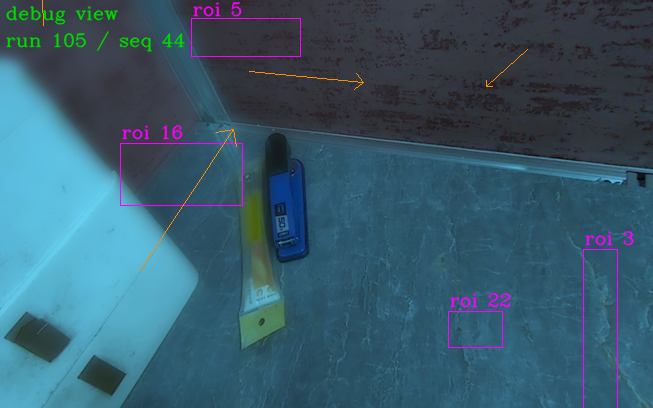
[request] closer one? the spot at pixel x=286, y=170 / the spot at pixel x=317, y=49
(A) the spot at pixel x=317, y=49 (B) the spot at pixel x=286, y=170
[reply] B
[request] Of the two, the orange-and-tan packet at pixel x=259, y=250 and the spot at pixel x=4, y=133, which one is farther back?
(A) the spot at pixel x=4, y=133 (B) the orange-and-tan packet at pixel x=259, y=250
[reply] B
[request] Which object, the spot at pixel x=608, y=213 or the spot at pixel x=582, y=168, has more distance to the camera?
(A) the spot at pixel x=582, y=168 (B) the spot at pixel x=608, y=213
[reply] A
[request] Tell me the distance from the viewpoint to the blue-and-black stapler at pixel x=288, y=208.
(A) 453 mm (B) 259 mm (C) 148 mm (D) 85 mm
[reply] A
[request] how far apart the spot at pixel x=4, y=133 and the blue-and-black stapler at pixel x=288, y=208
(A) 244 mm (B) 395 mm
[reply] A
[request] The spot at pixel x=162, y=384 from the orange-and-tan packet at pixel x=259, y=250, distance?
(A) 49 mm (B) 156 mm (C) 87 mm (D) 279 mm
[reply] B
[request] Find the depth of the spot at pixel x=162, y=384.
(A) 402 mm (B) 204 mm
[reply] A
